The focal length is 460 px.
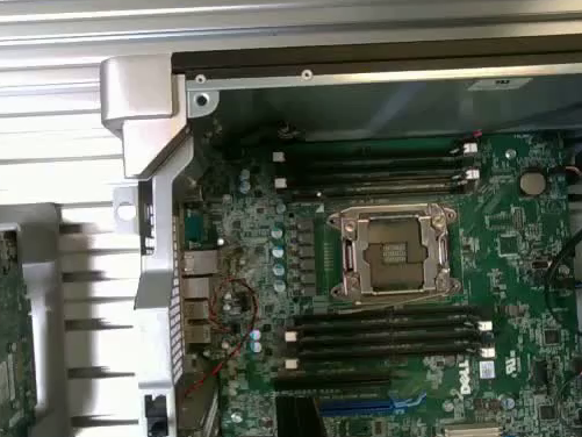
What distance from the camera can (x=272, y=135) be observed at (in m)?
0.340

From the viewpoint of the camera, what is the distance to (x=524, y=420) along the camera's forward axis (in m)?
0.361

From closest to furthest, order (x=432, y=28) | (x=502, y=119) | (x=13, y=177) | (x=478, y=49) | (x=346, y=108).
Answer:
(x=478, y=49)
(x=346, y=108)
(x=502, y=119)
(x=13, y=177)
(x=432, y=28)

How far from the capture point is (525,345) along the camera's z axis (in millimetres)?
366

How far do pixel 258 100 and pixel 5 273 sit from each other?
212 mm

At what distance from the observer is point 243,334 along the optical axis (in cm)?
35.1

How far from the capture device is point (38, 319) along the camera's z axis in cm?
35.6

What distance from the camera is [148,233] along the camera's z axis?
0.220 meters

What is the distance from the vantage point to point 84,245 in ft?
1.205

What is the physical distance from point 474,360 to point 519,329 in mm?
44

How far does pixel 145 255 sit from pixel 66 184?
0.646 feet

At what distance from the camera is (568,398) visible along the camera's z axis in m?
0.365

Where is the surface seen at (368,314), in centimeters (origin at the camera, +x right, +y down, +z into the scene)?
(6.0, 7.5, 35.7)

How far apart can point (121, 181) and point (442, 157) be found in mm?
261

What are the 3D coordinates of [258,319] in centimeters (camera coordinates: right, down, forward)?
(-2.5, 7.8, 35.2)

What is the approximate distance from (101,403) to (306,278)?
19.7cm

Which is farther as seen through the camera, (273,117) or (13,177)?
(13,177)

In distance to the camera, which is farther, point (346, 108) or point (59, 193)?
point (59, 193)

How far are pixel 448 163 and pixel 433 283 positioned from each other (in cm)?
9.5

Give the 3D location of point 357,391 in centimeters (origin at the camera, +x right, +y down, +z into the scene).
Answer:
(5.1, 13.4, 35.3)

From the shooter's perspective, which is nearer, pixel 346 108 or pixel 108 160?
pixel 346 108

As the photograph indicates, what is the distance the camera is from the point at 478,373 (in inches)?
14.24

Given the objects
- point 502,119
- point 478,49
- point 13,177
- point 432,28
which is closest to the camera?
point 478,49
